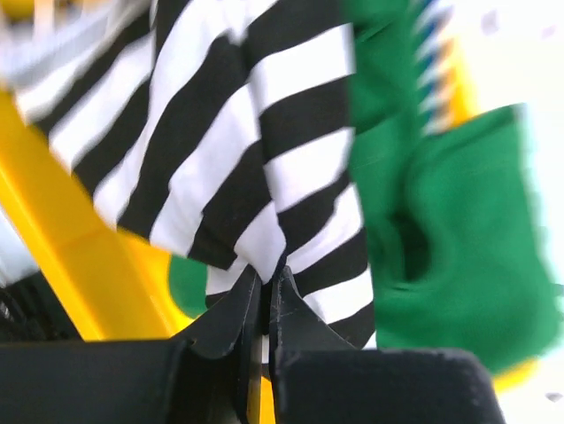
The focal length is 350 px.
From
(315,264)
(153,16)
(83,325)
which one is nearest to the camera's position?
(315,264)

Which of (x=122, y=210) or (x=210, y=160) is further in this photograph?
(x=122, y=210)

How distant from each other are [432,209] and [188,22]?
0.522 ft

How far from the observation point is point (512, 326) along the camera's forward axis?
19.1 centimetres

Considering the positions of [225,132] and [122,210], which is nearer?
[225,132]

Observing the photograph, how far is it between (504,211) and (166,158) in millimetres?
181

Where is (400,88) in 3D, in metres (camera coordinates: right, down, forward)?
(0.063, -0.066, 0.182)

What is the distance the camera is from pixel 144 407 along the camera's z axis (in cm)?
3.0

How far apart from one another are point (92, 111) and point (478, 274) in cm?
23.4

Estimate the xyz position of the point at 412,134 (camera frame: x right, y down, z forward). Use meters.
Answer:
(0.071, -0.042, 0.188)

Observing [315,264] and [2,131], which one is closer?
[315,264]

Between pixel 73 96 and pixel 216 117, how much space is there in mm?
94

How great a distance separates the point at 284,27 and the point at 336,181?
0.073 m

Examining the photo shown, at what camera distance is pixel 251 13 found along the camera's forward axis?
156 mm

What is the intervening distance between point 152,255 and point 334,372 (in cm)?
24.5

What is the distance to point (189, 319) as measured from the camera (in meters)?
0.264

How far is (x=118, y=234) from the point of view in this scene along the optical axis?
24.5cm

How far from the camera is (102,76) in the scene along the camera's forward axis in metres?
0.187

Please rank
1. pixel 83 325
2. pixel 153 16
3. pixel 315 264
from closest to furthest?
pixel 315 264
pixel 153 16
pixel 83 325

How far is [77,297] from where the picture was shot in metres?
0.201

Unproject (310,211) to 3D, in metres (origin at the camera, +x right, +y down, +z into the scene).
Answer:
(0.012, 0.000, 0.151)

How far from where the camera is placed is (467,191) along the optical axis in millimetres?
189

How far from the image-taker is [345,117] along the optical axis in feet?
0.513
